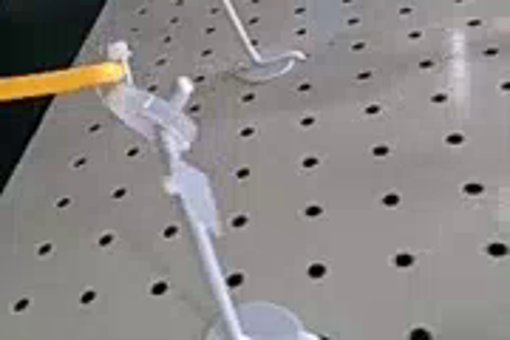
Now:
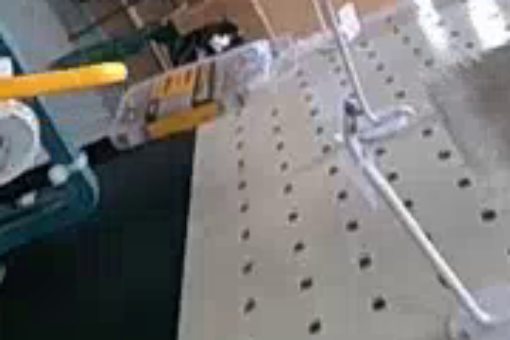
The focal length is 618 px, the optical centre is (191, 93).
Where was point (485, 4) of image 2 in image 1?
out of view
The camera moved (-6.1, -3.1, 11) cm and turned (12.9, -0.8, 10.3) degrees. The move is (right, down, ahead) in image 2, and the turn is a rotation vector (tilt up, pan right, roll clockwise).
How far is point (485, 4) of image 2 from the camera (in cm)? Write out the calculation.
Match in image 1: out of view, so can't triangulate
Depth ~ 49.5 cm
